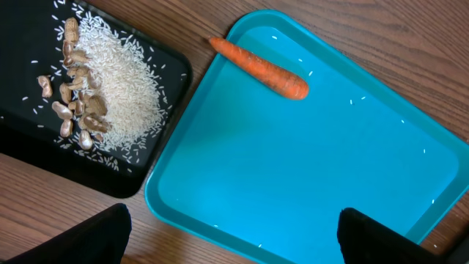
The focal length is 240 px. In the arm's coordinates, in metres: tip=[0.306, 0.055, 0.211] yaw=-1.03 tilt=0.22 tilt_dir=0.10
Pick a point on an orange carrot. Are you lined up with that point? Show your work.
Orange carrot: at (282, 81)
Spot straight below the gripper: (218, 116)
Gap right in the picture ≈ 0.072 m
Gap up in the picture ≈ 0.046 m
Picture right, in the arm's axes = (cos(yaw), sin(yaw)) = (cos(-1.03), sin(-1.03)) = (0.515, -0.857)
Picture up, in the arm's axes = (-sin(yaw), cos(yaw)) = (0.857, 0.515)
Move = gap right * picture right + gap up * picture up = 0.072 * (0.515, -0.857) + 0.046 * (0.857, 0.515) = (0.077, -0.038) m
Target = tip + move = (0.306, 0.055) + (0.077, -0.038) = (0.383, 0.017) m
Length of the move = sqrt(0.077^2 + (-0.038)^2) = 0.086 m
Lined up (within 0.02 m)? 0.086 >= 0.02, so no
